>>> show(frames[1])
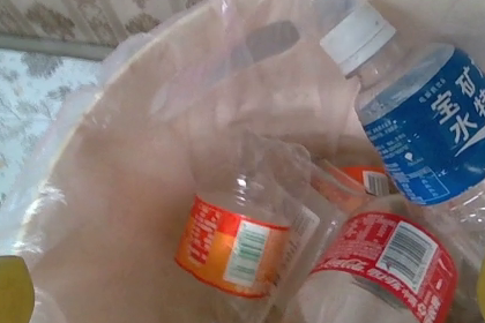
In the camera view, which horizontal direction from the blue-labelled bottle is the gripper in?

left

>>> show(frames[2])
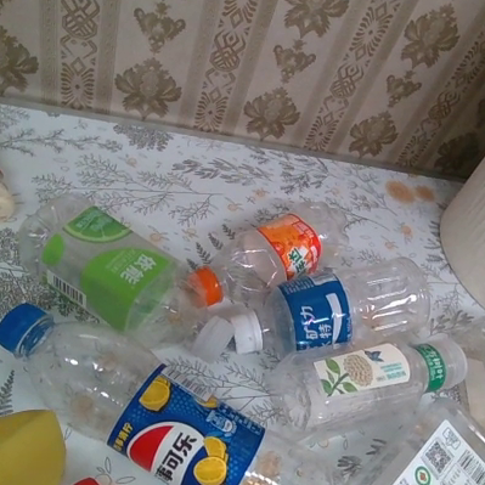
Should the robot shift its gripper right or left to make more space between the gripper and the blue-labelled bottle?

right

